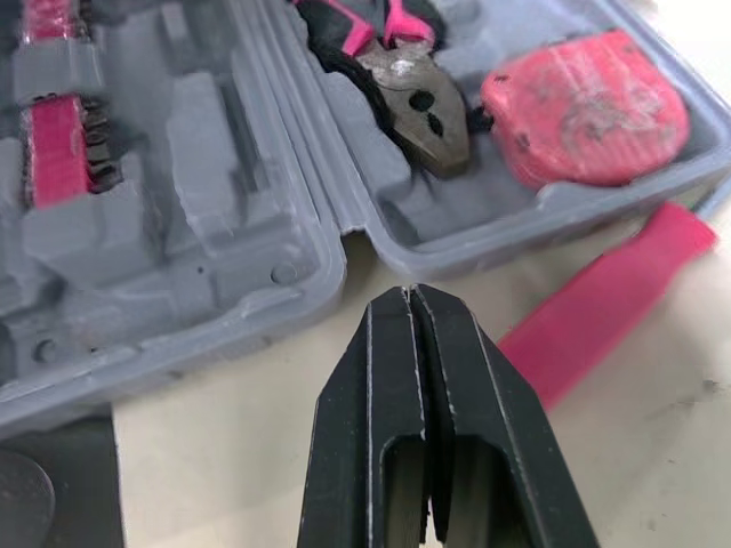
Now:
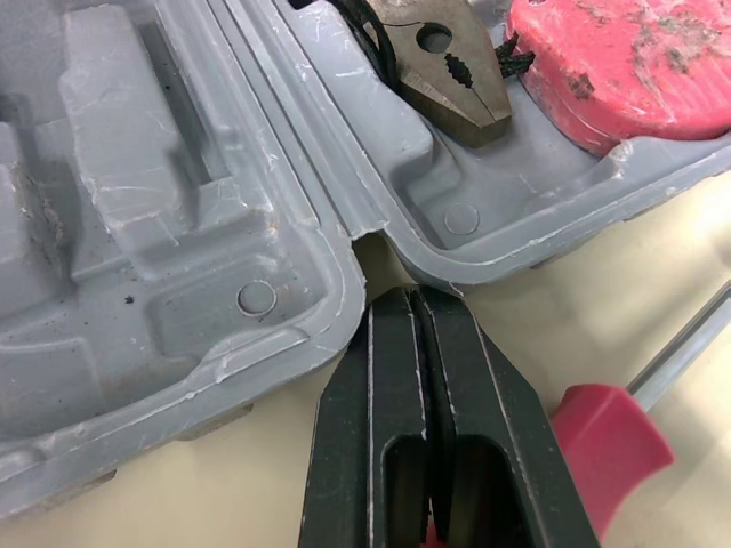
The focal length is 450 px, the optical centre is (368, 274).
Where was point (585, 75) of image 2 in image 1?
[525, 135]
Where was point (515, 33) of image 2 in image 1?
[483, 102]
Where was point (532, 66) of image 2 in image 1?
[493, 126]
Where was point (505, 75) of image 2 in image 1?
[474, 131]
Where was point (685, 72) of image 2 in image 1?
[598, 139]
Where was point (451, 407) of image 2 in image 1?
on the gripper
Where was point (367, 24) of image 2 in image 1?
[376, 91]
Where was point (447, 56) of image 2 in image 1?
[428, 114]
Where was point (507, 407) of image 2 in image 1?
on the gripper
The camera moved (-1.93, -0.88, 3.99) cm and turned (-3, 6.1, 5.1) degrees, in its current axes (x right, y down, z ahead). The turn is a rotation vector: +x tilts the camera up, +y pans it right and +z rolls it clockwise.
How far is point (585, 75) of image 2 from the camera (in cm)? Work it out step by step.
In image 1: (525, 135)
Lens distortion: small
Corrected for the turn = (525, 135) rotated by (3, -6.1, -5.1) degrees = (462, 102)
Parallax in x = 462 − 585 = -123 px
Pixels from centre = 462 − 368 = 94 px
Depth = (focal length × move right − pixels from centre × move ahead) / parallax = (450 × (-1.93) − 94 × 3.99) / (-123) = (-868.5 − 375.06) / (-123) = -1243.56 / (-123) = 10.1 cm
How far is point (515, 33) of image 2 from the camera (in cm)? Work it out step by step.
In image 1: (483, 102)
Lens distortion: small
Corrected for the turn = (483, 102) rotated by (3, -6.1, -5.1) degrees = (418, 71)
Parallax in x = 418 − 515 = -97 px
Pixels from centre = 418 − 368 = 50 px
Depth = (focal length × move right − pixels from centre × move ahead) / parallax = (450 × (-1.93) − 50 × 3.99) / (-97) = (-868.5 − 199.5) / (-97) = -1068 / (-97) = 11.0 cm
